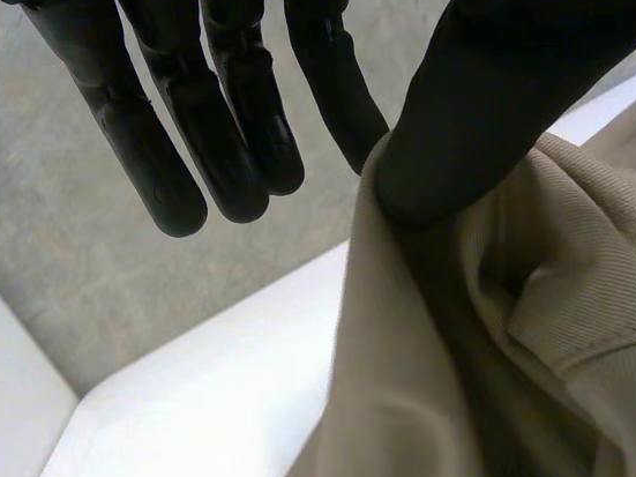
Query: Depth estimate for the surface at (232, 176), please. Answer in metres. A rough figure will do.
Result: 0.13
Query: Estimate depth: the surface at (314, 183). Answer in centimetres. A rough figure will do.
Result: 69
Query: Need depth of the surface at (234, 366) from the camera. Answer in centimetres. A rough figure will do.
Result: 51
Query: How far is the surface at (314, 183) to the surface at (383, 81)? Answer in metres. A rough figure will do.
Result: 0.19
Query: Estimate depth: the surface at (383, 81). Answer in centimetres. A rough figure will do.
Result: 68
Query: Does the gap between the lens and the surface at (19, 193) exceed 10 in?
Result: yep
